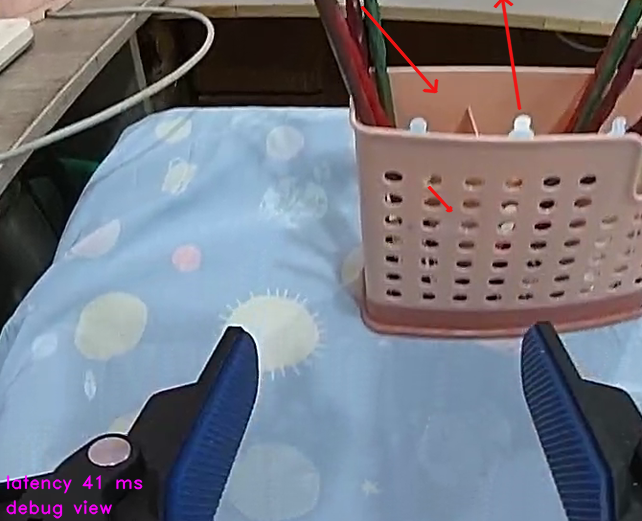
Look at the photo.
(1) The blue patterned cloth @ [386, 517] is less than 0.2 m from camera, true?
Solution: No.
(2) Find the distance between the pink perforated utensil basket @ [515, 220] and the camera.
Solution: The pink perforated utensil basket @ [515, 220] sits about 0.281 m away.
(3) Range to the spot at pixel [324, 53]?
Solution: The camera is 0.798 m from the spot at pixel [324, 53].
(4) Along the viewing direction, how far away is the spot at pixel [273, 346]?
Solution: Estimated at 0.356 m.
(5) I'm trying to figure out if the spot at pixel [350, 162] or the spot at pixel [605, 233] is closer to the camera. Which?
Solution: That would be the spot at pixel [605, 233].
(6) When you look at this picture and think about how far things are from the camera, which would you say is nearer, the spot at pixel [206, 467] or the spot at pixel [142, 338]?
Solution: The spot at pixel [206, 467].
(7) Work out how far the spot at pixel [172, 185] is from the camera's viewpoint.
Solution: Around 0.443 m.
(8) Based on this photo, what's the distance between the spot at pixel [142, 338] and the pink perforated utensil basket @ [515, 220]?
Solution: Approximately 0.238 m.
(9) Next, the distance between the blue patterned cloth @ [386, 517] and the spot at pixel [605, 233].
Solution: Around 0.186 m.
